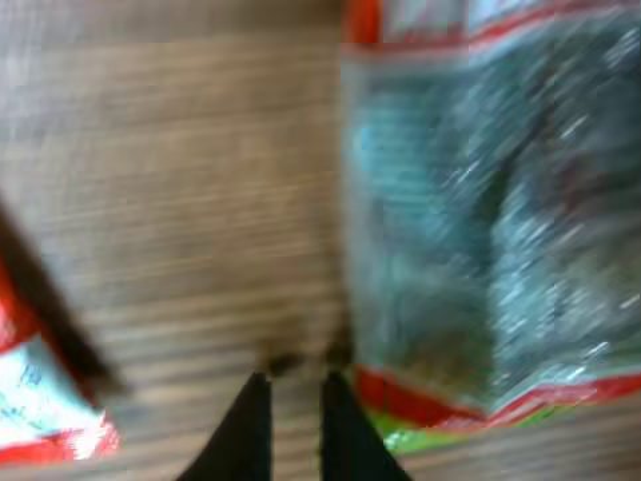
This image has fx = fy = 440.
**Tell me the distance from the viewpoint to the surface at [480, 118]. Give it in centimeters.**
Approx. 7 centimeters

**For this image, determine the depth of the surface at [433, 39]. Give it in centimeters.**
Approx. 6 centimeters

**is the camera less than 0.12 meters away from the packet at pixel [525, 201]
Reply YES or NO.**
YES

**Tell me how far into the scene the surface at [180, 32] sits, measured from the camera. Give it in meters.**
Approx. 0.07 meters

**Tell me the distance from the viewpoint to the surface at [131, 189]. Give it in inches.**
Approx. 3 inches

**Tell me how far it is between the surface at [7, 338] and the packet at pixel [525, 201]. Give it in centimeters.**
Approx. 9 centimeters

